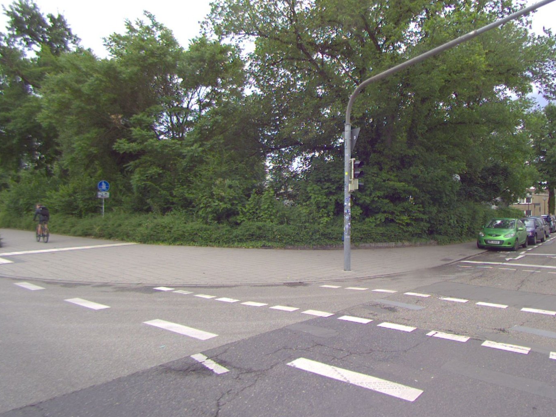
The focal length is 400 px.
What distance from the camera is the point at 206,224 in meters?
17.6

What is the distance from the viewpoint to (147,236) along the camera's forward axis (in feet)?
61.9

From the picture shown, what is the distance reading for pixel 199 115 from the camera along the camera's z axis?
2113 cm

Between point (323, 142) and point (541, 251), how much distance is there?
12.1m

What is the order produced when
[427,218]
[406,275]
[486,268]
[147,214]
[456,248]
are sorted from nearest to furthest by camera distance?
1. [406,275]
2. [486,268]
3. [456,248]
4. [147,214]
5. [427,218]

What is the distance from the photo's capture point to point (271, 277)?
32.5 feet

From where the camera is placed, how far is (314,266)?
1162cm

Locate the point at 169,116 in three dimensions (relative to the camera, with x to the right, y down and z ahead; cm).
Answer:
(-699, -573, 2683)

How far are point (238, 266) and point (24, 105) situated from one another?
2863 centimetres

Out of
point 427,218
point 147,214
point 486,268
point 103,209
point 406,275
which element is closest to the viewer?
point 406,275

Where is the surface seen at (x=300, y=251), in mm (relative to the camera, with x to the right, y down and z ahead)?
(812, 1504, 14467)

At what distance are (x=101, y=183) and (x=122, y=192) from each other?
67.4 inches

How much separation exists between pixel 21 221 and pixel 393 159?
28661 mm

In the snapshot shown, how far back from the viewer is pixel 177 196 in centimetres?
2018

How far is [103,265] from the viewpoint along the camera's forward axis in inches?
452

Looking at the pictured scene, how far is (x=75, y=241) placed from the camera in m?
17.9

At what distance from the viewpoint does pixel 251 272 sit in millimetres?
10471

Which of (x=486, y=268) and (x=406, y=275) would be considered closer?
(x=406, y=275)

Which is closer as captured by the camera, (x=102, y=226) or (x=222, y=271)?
(x=222, y=271)

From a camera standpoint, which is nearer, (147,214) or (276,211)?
(276,211)

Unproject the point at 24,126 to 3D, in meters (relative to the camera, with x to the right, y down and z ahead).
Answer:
(-20.00, -6.22, 33.87)

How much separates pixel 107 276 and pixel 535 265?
38.9 feet

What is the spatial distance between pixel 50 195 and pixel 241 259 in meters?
23.7
